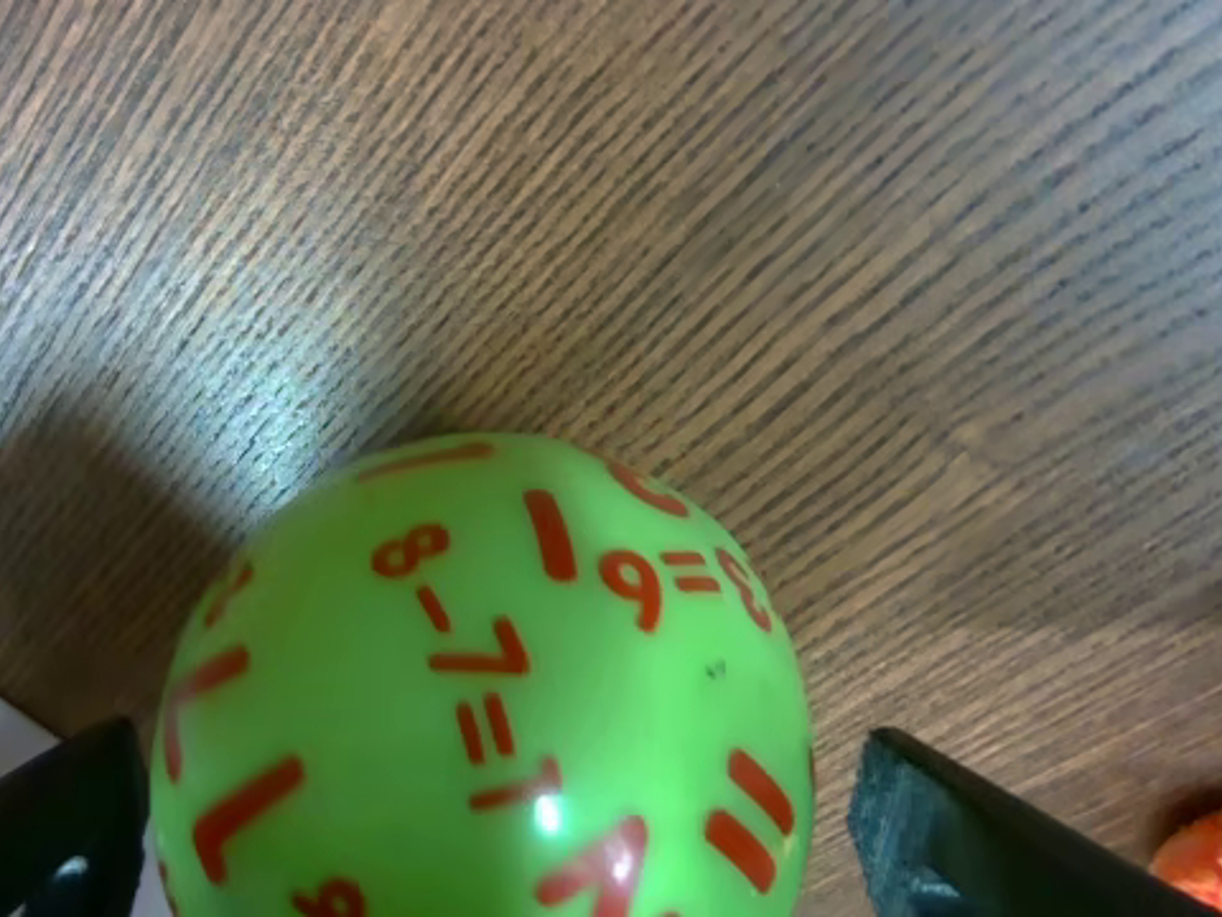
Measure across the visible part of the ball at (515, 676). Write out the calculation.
Physical size ~ 5.9 cm
Endpoints: (169, 676), (798, 676)
Size in pixels = 798 - 169 = 629 px
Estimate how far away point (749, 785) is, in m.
0.07
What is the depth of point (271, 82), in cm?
9.5
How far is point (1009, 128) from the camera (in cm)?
8.8
